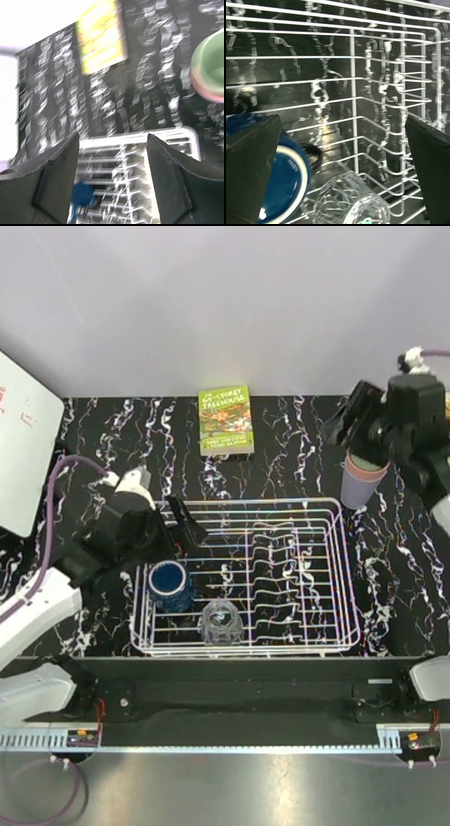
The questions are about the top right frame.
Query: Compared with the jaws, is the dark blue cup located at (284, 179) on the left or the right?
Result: left
